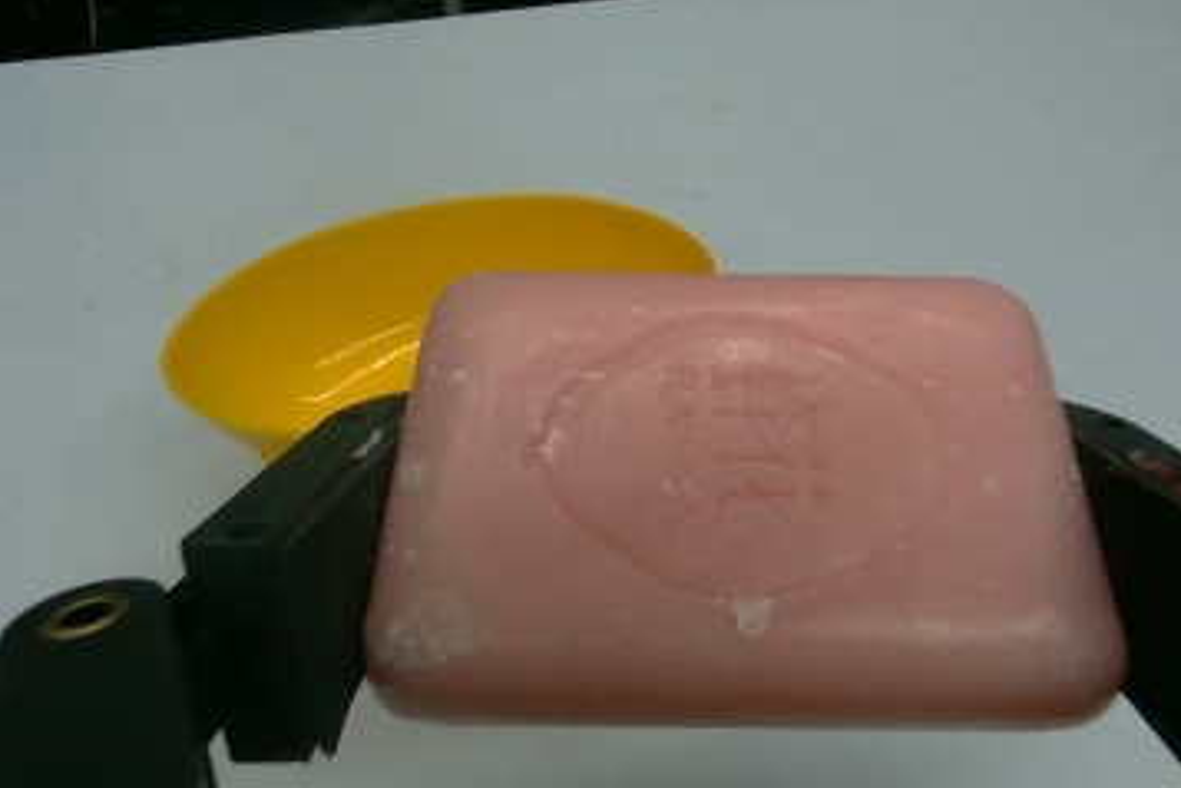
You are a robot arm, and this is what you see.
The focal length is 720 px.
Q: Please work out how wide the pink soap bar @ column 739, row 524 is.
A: about 4.4 cm
